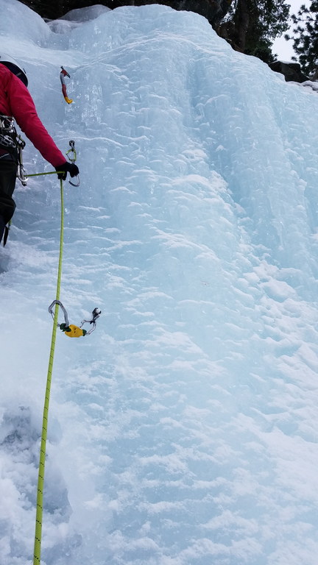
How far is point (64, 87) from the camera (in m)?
4.098
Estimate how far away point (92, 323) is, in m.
2.141
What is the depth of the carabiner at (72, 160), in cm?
348.1
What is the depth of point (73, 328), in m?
2.035
